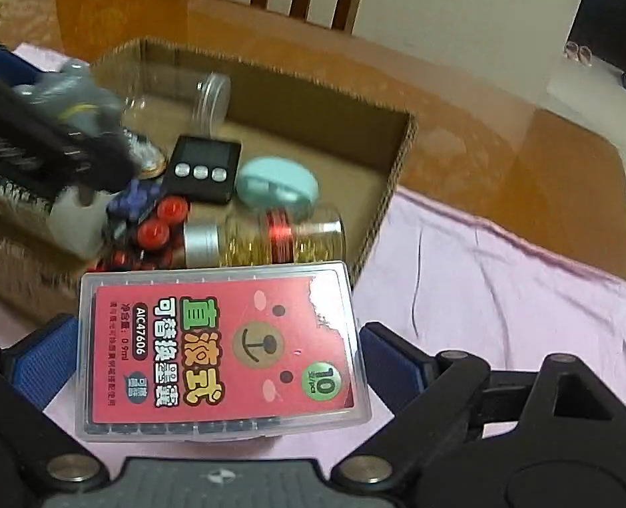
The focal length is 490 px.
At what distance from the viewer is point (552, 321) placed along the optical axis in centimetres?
35.0

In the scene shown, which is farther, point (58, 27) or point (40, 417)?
point (58, 27)

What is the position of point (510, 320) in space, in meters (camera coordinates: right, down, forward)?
(0.147, 0.050, 0.345)

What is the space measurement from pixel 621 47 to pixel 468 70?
2.154m

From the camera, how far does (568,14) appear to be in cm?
166.6

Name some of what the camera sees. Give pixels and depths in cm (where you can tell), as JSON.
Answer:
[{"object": "black timer", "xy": [205, 163], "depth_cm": 36.6}, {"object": "pink cloth", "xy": [505, 286], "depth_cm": 36.4}, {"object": "flat clear plastic case", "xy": [218, 346]}]

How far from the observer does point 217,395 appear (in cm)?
12.6

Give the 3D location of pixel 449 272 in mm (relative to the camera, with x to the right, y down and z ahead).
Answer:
(103, 15, 366)

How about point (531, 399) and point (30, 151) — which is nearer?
point (531, 399)

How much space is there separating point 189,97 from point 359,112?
0.461 ft

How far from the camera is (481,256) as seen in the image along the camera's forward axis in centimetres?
38.1

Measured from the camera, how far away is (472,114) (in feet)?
1.725

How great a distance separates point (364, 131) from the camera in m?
0.392

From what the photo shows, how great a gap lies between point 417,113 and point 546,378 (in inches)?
18.06

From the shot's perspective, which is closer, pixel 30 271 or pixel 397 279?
pixel 30 271

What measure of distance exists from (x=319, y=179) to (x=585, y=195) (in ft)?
0.985

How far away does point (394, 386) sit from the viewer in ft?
0.401

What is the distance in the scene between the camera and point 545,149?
0.512 meters
